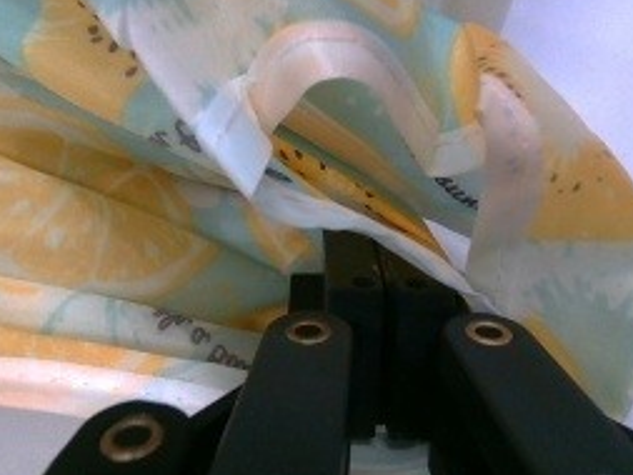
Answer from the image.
A string stretched from the surface at 611,51 to the surface at 171,433 would measure 13.1 centimetres.
In this image, the depth of the surface at 526,351 is roughly 6.7 centimetres.
The range from the camera to the surface at 349,308 is 7.7 centimetres.
Between the surface at 171,433 and the surface at 611,51, the object deeper in the scene is the surface at 611,51.
In this image, the depth of the surface at 619,73 is roughly 12.7 centimetres.
From the look of it, the surface at 626,88 is 12.6 centimetres from the camera.
The segment joining the surface at 526,351 and the surface at 619,73 has a length of 9.2 centimetres.
